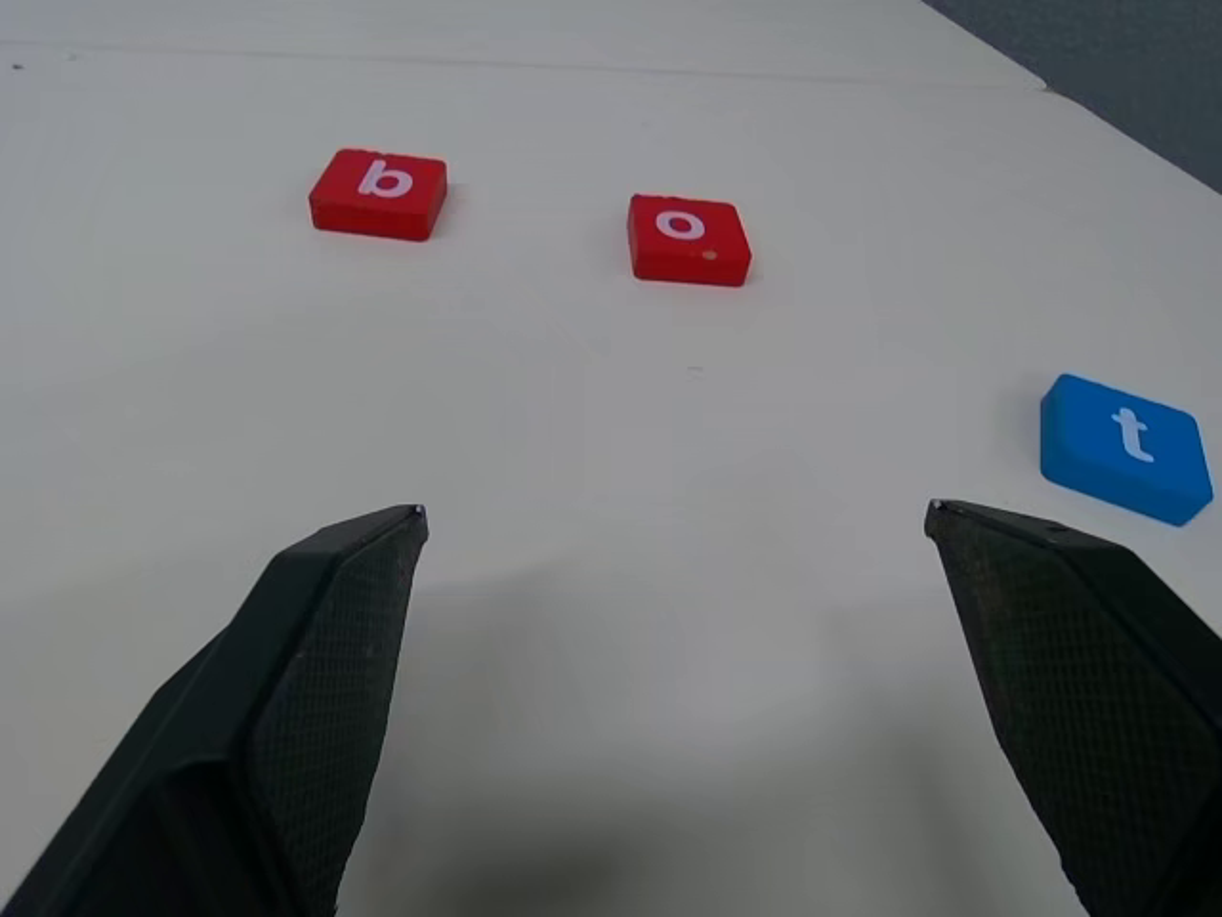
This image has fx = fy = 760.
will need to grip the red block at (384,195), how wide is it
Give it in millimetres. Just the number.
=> 34
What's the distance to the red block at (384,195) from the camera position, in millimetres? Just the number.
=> 207
